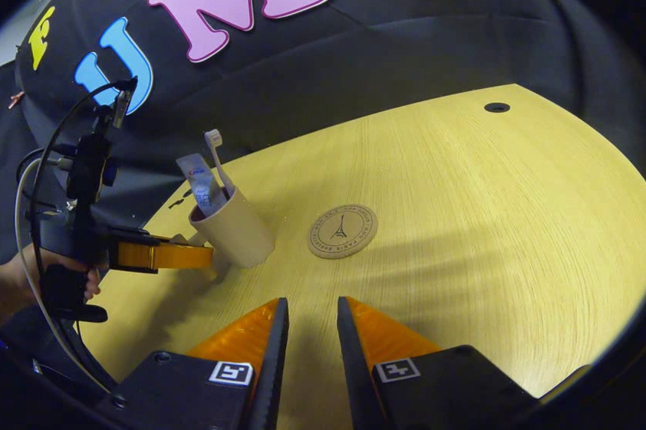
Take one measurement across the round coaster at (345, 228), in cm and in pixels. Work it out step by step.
Actual size ≈ 8.6 cm
Edge pixels: (307, 243), (376, 220)
Size in the image = √((376 − 307)² + (243 − 220)²) = 73 px
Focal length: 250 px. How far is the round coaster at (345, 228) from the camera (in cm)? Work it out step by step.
Depth = focal length × actual size ÷ size in the image = 250 × 8.6 ÷ 73 = 29.5 cm
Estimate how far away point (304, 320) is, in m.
0.201
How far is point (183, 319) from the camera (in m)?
0.264
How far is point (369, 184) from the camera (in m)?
0.333
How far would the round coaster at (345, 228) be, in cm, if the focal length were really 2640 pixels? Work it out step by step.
Depth = focal length × actual size ÷ size in the image = 2640 × 8.6 ÷ 73 = 311.0 cm
